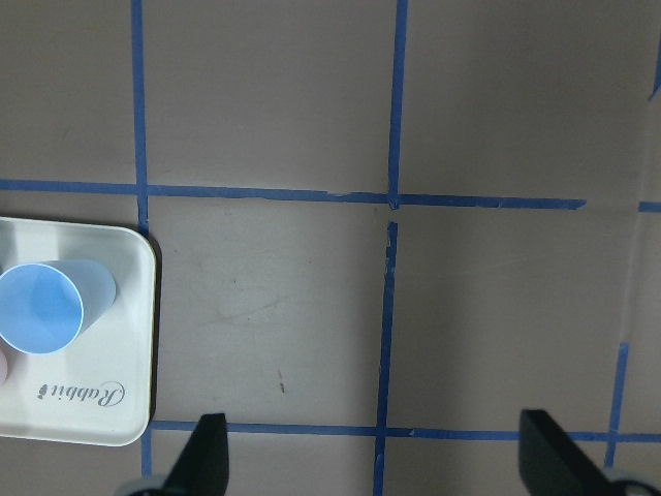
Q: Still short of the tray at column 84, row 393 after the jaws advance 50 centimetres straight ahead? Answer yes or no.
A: No.
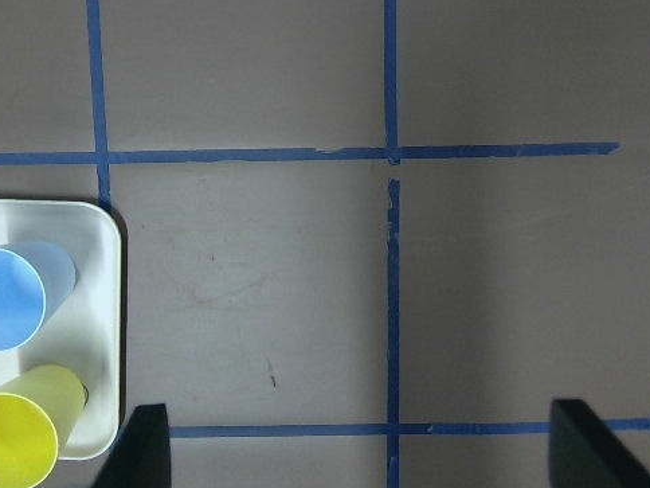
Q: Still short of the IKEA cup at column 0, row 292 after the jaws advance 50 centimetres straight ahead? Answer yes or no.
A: No.
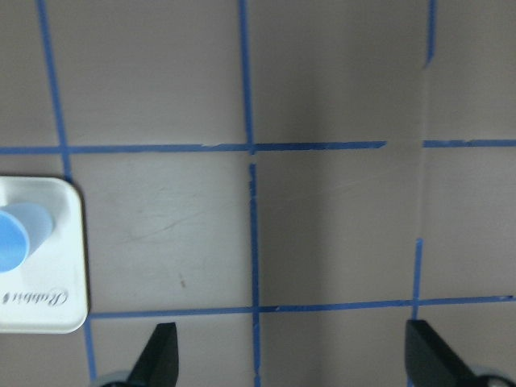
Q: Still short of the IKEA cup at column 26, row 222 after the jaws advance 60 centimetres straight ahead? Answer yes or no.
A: No.
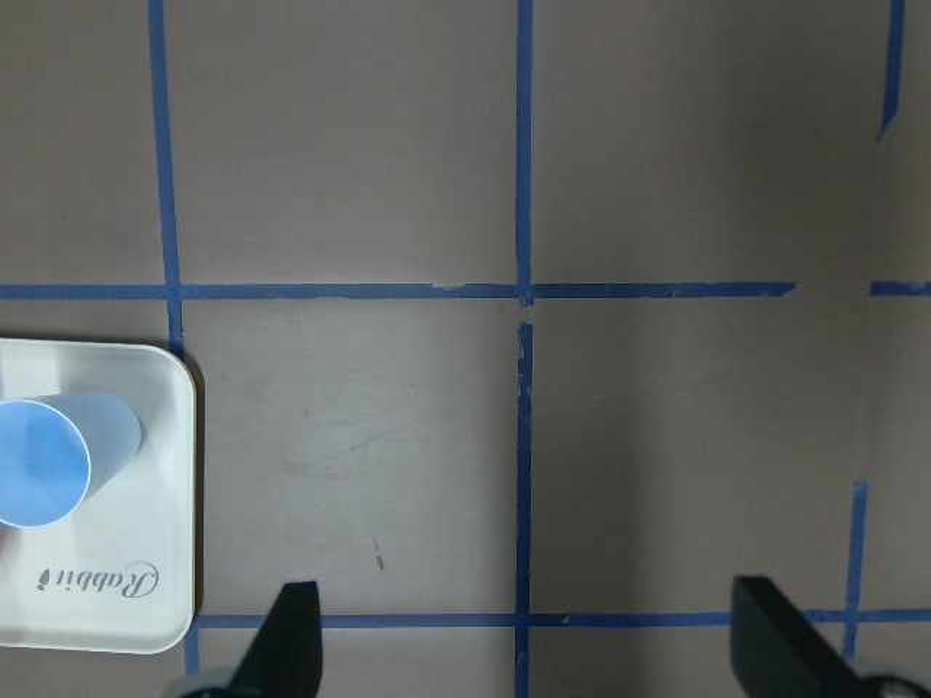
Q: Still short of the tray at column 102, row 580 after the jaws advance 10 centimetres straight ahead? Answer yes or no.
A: Yes.
